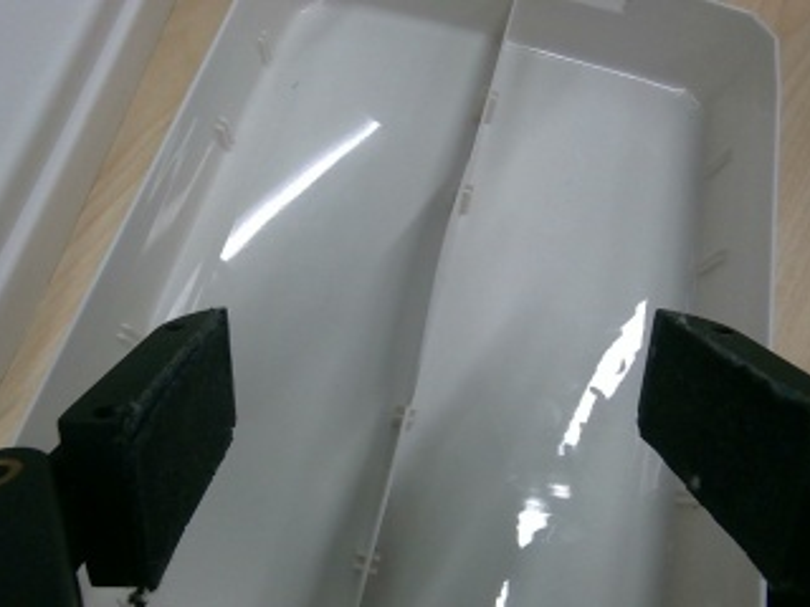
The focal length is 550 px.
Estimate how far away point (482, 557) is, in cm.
15.2
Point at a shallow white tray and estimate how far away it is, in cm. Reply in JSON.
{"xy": [444, 193], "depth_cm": 18.8}
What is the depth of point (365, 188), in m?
0.19
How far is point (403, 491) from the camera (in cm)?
15.7
